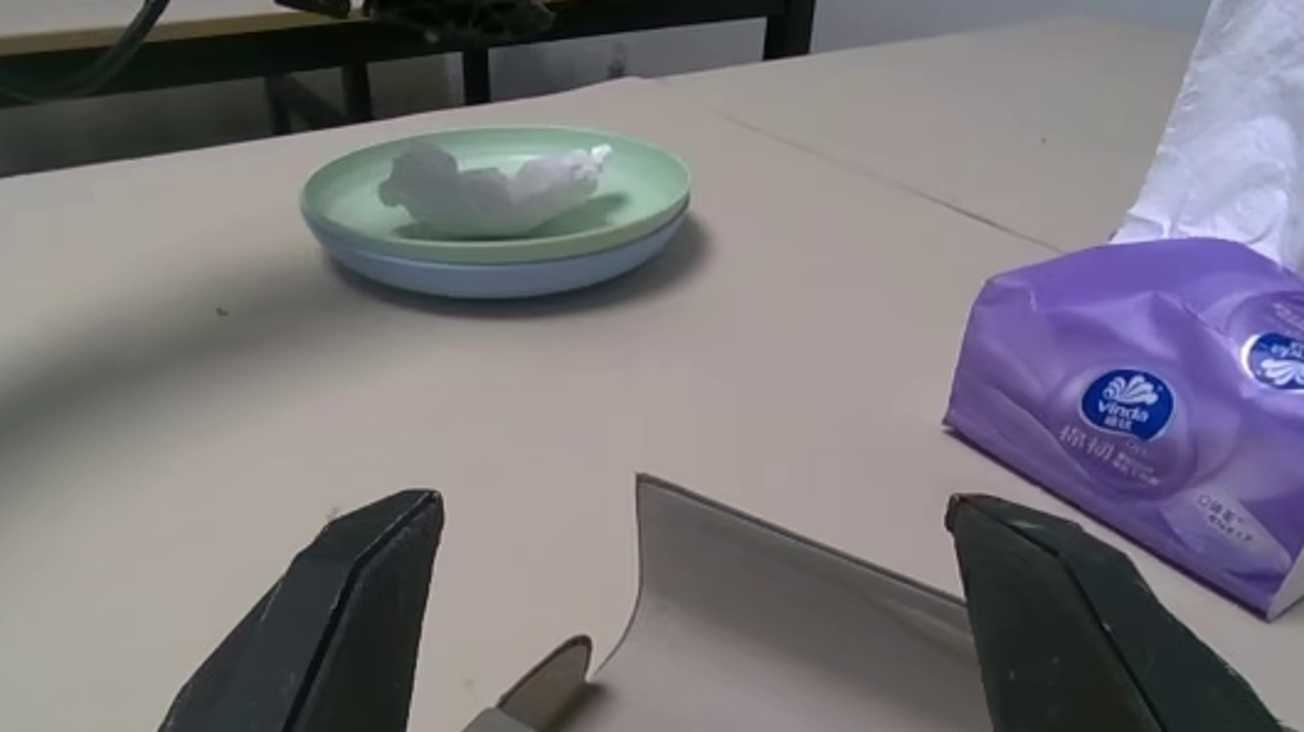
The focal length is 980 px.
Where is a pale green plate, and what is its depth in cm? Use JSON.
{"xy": [356, 176], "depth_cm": 50.7}
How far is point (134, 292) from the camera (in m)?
0.436
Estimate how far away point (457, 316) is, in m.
0.425
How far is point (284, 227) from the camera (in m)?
0.502
